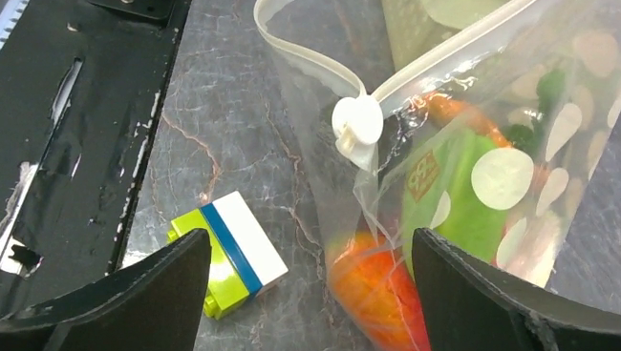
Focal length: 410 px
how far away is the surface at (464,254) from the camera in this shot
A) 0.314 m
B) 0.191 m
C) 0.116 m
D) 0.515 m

C) 0.116 m

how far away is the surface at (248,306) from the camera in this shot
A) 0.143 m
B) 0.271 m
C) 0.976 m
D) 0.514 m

B) 0.271 m

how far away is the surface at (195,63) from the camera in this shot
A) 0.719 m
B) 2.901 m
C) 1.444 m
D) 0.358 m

D) 0.358 m

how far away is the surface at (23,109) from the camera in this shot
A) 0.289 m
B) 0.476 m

A) 0.289 m

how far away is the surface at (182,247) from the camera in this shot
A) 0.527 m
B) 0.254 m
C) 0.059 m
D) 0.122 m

D) 0.122 m

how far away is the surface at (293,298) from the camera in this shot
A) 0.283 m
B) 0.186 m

A) 0.283 m

